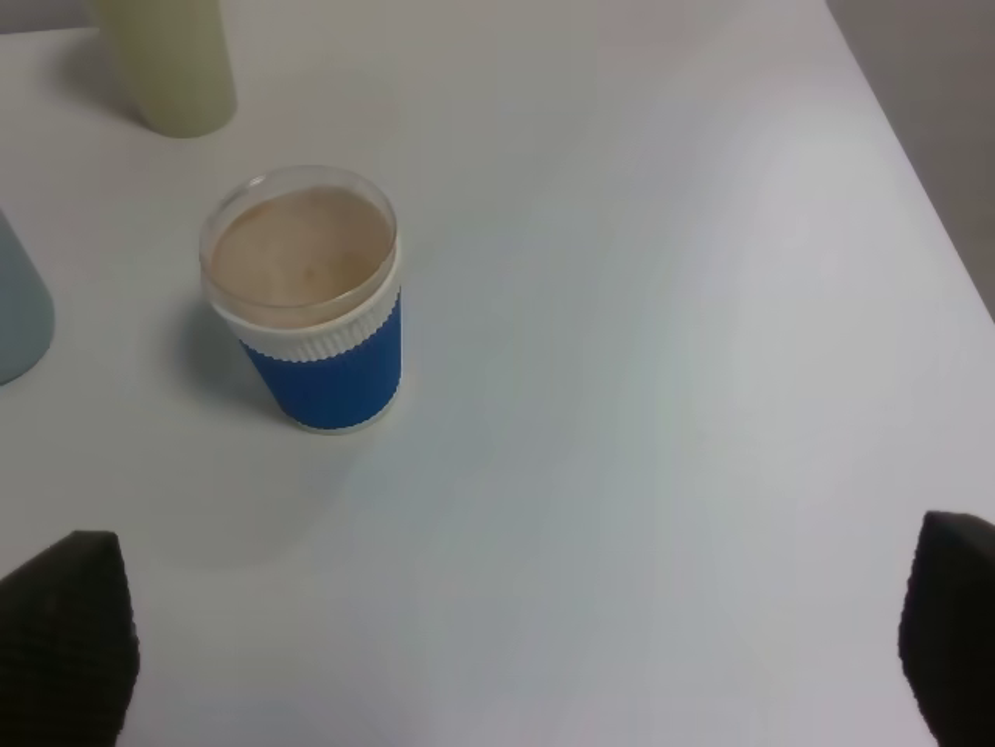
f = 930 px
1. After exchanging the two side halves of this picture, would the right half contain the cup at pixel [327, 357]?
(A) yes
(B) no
(A) yes
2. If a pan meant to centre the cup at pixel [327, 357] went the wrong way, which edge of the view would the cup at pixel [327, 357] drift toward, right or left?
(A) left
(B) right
(A) left
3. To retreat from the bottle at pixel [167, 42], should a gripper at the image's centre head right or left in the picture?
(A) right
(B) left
(A) right
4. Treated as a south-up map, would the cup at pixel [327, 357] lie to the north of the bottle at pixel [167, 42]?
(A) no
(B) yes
(B) yes
